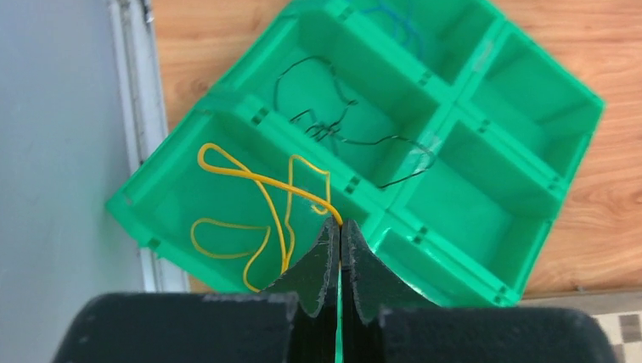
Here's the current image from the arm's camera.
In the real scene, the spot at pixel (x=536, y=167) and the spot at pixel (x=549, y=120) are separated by 5.1 inches, point to point.
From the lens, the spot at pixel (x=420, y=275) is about 14.0 inches away.
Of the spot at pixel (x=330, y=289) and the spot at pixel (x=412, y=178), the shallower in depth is the spot at pixel (x=330, y=289).
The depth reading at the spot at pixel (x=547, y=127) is 16.9 inches.
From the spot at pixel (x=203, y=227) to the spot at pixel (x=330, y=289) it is 10.9 inches.
